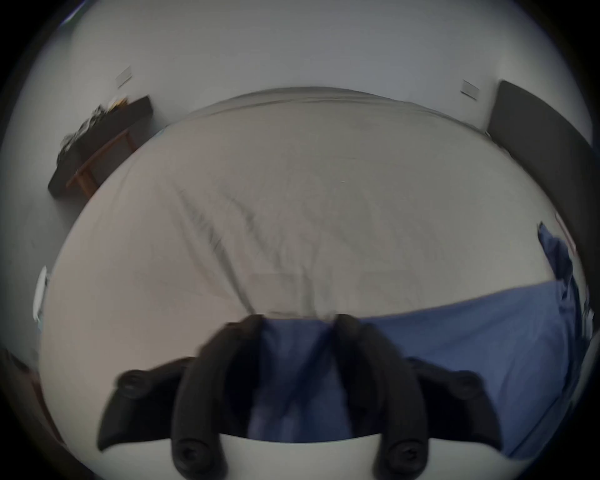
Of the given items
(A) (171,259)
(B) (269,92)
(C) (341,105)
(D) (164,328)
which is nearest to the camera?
(D) (164,328)

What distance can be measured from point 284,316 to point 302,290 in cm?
2.3

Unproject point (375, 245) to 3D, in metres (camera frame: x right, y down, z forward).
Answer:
(0.067, 0.004, 0.150)

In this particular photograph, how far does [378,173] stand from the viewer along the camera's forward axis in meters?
0.216

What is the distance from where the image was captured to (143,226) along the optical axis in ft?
0.601

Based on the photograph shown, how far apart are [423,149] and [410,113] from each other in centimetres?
40.8

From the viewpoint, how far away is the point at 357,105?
479mm

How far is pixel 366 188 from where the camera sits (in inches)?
7.73

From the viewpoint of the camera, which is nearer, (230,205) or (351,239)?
(351,239)

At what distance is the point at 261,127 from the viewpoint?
0.346m

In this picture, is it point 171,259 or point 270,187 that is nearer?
point 171,259

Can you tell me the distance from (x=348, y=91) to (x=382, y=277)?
936 mm

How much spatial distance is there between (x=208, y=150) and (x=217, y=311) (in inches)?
12.47

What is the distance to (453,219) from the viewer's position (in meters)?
0.164

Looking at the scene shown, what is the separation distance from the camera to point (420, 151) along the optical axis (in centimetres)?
26.9

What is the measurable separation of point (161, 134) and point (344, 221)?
2.848 feet

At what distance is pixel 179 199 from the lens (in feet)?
0.679

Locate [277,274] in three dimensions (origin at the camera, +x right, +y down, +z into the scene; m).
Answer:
(-0.018, 0.027, 0.138)

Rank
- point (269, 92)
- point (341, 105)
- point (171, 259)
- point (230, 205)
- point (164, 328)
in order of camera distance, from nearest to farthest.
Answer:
point (164, 328)
point (171, 259)
point (230, 205)
point (341, 105)
point (269, 92)

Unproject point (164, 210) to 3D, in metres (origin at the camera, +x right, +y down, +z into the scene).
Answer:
(-0.187, -0.042, 0.196)

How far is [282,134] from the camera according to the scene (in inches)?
12.10

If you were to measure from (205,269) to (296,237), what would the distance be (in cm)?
8.7

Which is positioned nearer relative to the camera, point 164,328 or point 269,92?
point 164,328
